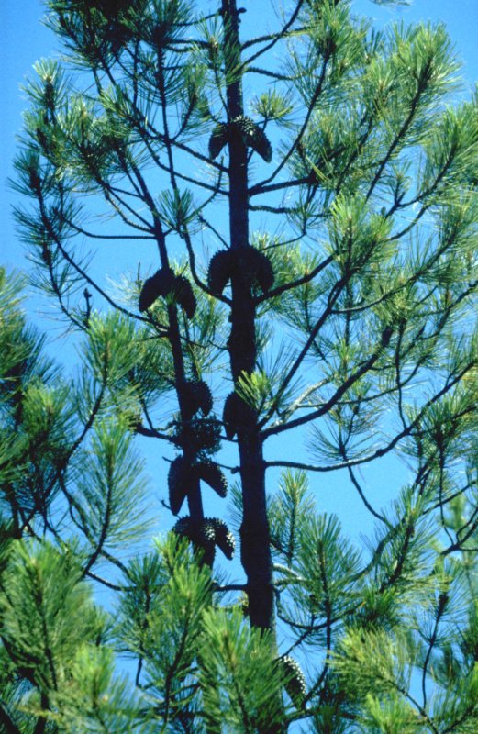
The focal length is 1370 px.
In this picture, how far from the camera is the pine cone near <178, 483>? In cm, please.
292
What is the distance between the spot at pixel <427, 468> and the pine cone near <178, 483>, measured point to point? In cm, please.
62
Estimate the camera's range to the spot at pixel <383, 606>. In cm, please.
259
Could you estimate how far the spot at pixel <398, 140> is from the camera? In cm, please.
291
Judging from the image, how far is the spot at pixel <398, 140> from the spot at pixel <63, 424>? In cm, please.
98
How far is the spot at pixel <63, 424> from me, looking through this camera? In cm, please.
249
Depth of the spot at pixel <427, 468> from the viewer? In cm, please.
317
